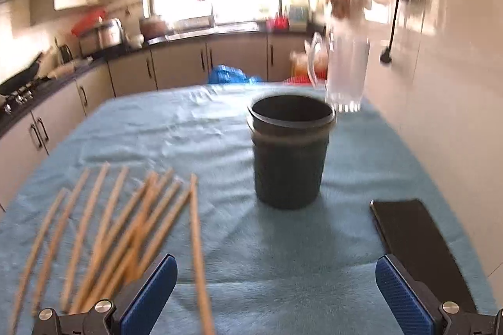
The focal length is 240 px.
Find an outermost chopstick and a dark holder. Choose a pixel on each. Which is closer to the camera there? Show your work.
Outermost chopstick: pixel (203, 280), depth ≈ 18.5 cm
Dark holder: pixel (289, 167), depth ≈ 20.7 cm
Depths: 18.5 < 20.7
Closer: outermost chopstick
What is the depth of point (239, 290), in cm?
18.0
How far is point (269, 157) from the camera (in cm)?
20.3
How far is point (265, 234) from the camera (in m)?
0.224
